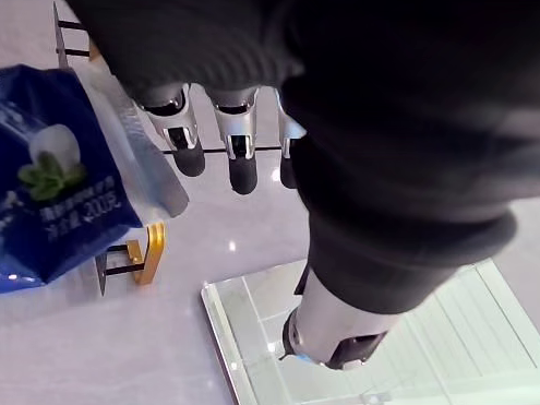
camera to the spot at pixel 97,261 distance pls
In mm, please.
About 336 millimeters
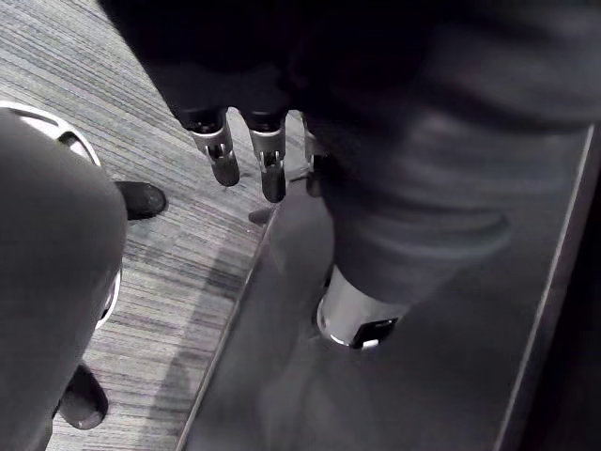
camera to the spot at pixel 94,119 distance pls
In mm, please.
About 508 millimeters
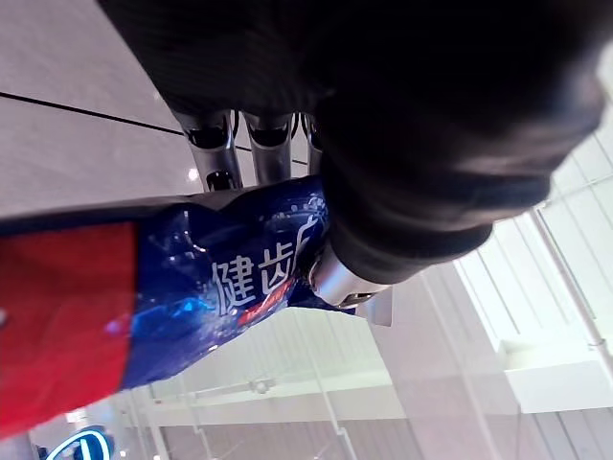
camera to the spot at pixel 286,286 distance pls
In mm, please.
About 101 millimeters
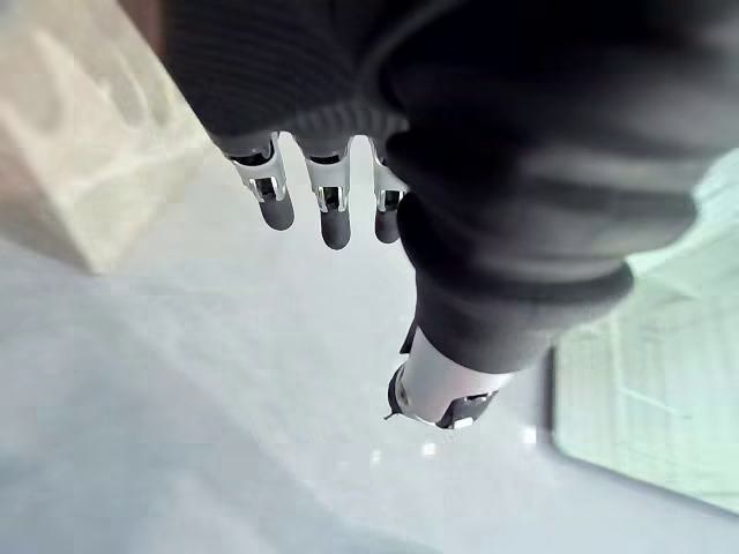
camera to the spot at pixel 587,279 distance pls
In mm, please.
About 60 millimeters
